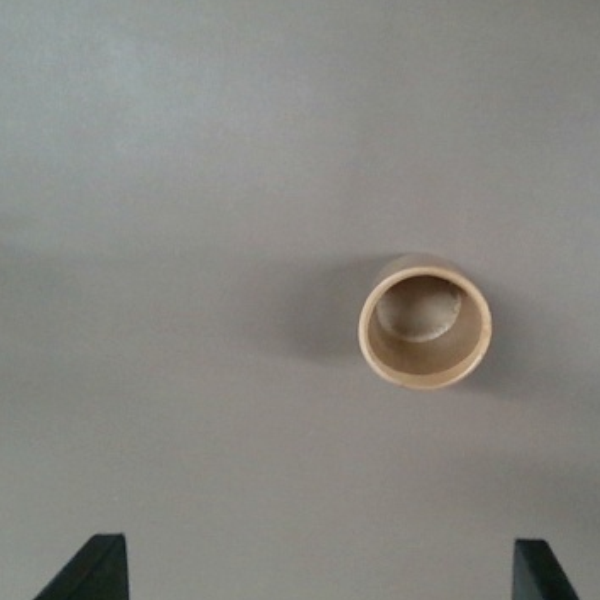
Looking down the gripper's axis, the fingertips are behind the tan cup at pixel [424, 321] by 0.361 m.
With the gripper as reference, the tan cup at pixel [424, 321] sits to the right.
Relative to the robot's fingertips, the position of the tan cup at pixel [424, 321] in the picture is higher.
